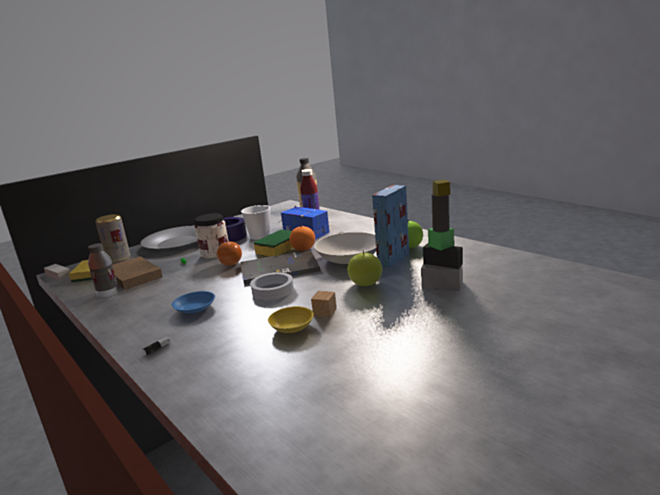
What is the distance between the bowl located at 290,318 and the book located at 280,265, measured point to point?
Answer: 27.3 centimetres.
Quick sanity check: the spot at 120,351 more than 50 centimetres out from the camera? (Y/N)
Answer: Y.
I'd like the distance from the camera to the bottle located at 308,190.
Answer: 148.6 centimetres.
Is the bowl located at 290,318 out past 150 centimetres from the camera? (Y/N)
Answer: N.
